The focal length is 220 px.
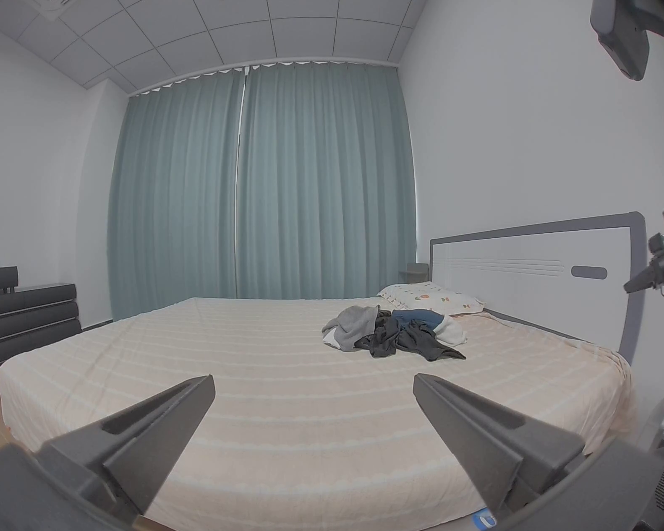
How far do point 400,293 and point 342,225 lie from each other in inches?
33.65

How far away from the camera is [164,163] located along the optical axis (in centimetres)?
176.3

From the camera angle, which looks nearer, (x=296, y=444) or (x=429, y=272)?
(x=296, y=444)

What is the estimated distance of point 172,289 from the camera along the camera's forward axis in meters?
1.809

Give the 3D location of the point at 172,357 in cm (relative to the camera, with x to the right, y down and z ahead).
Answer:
(-50.0, 29.3, 54.5)

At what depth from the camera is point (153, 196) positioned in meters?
1.765

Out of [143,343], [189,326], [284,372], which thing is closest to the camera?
[284,372]

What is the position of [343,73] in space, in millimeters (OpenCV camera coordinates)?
(175, -2095, 1922)

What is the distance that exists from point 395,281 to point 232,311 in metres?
1.481

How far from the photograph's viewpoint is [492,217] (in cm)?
104.4

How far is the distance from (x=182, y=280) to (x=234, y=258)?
599mm

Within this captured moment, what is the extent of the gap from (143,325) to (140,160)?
6.994ft

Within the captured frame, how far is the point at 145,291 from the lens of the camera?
178.6cm

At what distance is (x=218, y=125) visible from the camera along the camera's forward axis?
1.806m

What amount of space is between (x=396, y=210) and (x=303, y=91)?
1558 millimetres

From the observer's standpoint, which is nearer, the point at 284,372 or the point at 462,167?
the point at 284,372

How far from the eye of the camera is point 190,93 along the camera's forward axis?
5.774ft

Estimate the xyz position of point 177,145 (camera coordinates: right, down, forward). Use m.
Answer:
(-1.579, -1.279, 1.771)

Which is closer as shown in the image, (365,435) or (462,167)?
(365,435)

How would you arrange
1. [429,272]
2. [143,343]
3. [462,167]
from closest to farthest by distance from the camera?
[143,343]
[462,167]
[429,272]

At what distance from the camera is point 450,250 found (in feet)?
4.742

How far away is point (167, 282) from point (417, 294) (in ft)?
7.233

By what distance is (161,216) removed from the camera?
1.780 metres
